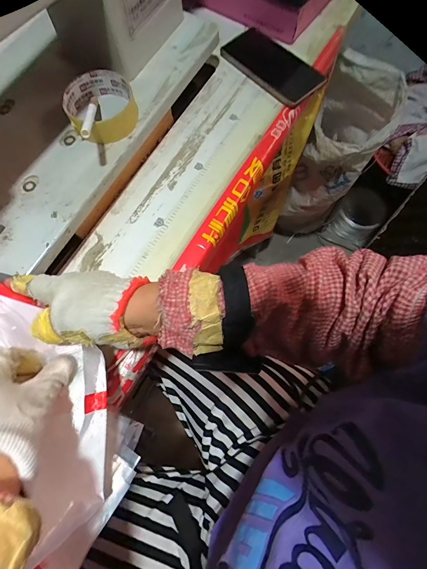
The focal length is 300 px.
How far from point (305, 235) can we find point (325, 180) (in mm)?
461

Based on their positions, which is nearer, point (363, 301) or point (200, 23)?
point (363, 301)

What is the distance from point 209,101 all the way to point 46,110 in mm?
226

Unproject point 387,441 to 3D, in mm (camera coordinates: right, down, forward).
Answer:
(103, 93, 176)

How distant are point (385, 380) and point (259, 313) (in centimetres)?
10.3

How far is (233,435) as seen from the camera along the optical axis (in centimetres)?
40.8

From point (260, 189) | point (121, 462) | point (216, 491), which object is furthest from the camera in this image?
point (260, 189)

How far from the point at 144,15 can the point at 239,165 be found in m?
0.205

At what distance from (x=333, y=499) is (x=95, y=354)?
8.45 inches

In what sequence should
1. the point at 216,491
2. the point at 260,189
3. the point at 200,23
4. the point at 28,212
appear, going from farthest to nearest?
the point at 260,189, the point at 200,23, the point at 216,491, the point at 28,212

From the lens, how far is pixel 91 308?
0.238 metres

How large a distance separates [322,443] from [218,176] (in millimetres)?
335

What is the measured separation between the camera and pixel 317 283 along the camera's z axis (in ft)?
0.821

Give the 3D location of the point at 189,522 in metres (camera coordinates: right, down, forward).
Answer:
(-0.030, 0.297, 0.372)

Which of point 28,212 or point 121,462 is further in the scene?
point 28,212

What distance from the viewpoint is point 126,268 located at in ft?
1.199

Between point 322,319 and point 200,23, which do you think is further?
point 200,23

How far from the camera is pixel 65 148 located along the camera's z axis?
35.6 centimetres

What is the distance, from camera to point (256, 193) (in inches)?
26.79

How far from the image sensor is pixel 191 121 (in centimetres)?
43.8

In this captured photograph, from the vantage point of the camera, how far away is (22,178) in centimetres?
34.4

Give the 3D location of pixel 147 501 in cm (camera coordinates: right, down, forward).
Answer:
(-8.9, 29.6, 40.7)

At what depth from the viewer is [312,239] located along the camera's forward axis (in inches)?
48.48
